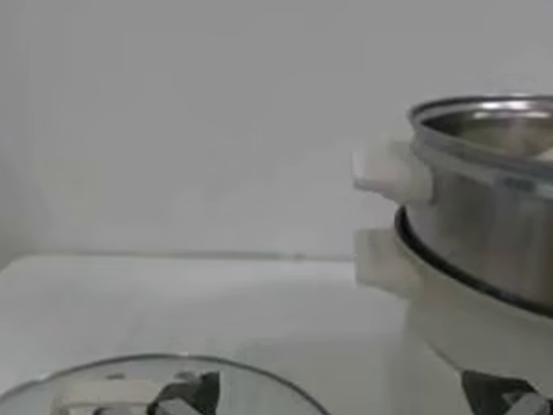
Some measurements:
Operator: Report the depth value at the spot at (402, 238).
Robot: 37.4 cm
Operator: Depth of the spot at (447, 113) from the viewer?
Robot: 43.8 cm
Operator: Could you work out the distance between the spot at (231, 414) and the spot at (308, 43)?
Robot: 39.6 cm
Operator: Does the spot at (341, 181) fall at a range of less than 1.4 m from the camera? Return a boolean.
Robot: True
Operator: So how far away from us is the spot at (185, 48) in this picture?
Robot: 66.3 cm
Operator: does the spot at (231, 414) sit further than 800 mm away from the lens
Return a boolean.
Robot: False
